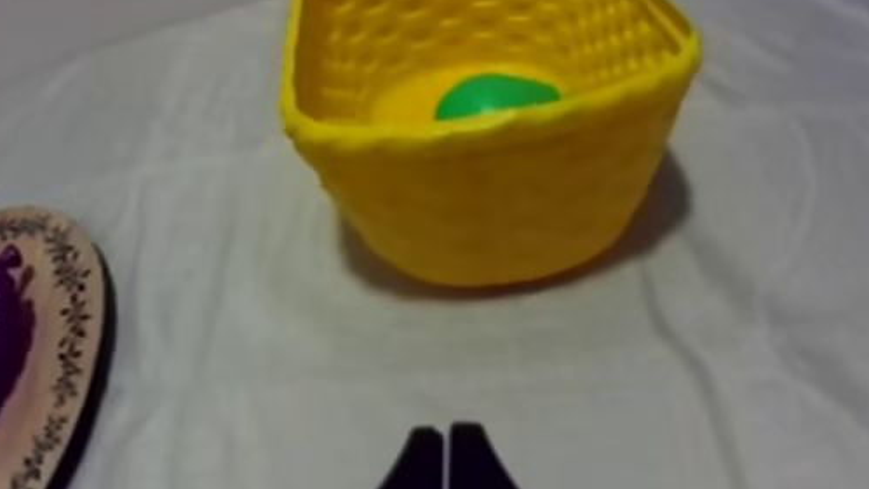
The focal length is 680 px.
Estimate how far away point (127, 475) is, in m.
0.28
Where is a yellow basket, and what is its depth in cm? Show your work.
Pixel: (479, 197)
Edges: (282, 124), (673, 124)
Span in the image = 673 - 282 = 391 px
True span ≈ 16.1 cm
Distance from the camera = focal length × true span / span in the image = 680 × 16.1 / 391 = 28.0 cm
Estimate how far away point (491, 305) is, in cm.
32.5
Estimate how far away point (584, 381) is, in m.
0.29
